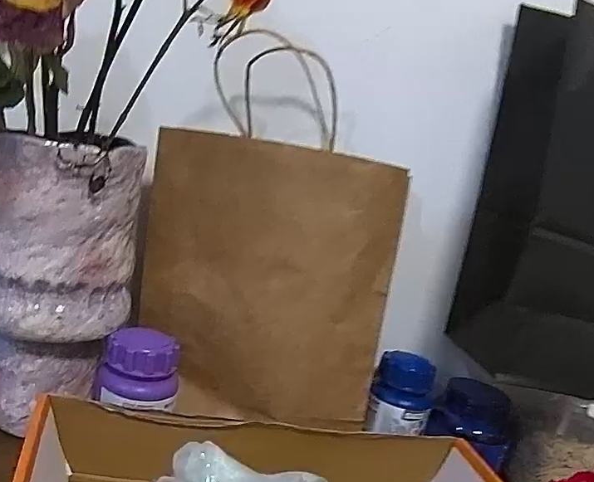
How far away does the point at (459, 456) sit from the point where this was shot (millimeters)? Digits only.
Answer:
457
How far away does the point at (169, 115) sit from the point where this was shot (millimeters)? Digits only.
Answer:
520
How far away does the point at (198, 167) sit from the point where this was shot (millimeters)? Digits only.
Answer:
476
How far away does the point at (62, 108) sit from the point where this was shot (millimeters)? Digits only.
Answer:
501
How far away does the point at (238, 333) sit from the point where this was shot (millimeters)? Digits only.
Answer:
484
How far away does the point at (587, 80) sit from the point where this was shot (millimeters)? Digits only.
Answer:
449
